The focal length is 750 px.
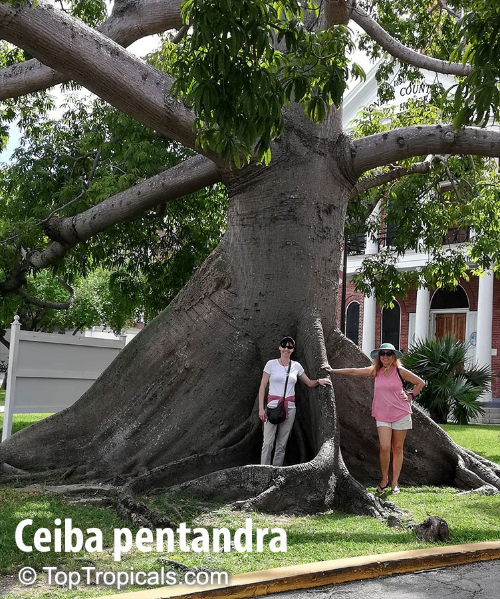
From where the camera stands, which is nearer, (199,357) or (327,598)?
(327,598)

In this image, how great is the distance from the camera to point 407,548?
554cm

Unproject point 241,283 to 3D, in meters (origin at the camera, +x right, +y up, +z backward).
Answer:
(-0.10, 0.18, -8.73)

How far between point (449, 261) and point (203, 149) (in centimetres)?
858

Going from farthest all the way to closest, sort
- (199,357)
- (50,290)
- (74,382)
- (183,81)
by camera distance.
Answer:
(50,290) → (74,382) → (199,357) → (183,81)

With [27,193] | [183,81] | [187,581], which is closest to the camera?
[187,581]

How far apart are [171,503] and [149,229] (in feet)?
26.3

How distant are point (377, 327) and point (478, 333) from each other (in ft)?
19.5

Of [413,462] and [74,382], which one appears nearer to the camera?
[413,462]

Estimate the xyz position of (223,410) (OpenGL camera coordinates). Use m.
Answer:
(-0.29, -1.23, -8.27)

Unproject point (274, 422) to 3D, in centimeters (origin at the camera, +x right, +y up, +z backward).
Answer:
(26, -127, -770)

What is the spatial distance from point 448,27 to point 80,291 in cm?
2465

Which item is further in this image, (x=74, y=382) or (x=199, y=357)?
(x=74, y=382)

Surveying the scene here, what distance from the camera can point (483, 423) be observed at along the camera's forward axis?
2194 cm

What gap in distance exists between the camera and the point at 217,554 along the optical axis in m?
5.18

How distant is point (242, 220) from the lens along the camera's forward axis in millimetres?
8891

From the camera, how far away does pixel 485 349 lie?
81.0 feet

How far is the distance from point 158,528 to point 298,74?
3.62 metres

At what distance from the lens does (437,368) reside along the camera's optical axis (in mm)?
20531

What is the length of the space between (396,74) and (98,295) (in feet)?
71.1

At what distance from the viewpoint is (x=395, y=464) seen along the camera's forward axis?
26.9ft

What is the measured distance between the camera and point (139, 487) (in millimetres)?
6930

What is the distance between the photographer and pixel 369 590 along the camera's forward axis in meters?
4.76
